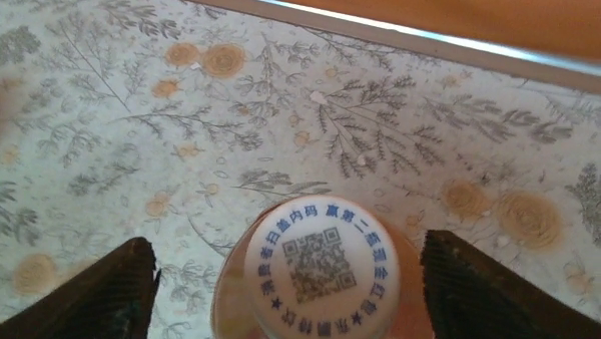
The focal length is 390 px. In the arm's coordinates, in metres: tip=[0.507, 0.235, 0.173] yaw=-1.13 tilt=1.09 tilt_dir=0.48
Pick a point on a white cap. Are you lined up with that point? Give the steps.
White cap: at (324, 276)
Going straight down, the gripper lands at: (290, 252)
Error right in the picture ~ 0.008 m
Error up in the picture ~ -0.011 m
Picture right, in the arm's axes = (cos(yaw), sin(yaw)) = (cos(-1.13), sin(-1.13)) = (0.427, -0.904)
Picture up, in the arm's axes = (-sin(yaw), cos(yaw)) = (0.904, 0.427)
Move = error right * picture right + error up * picture up = 0.008 * (0.427, -0.904) + (-0.011) * (0.904, 0.427) = (-0.007, -0.012) m
New position = tip + move = (0.507, 0.235) + (-0.007, -0.012) = (0.500, 0.223) m
Distance to move = sqrt((-0.007)**2 + (-0.012)**2) = 0.014 m
Lined up (within 0.02 m)? 0.014 < 0.02, so yes
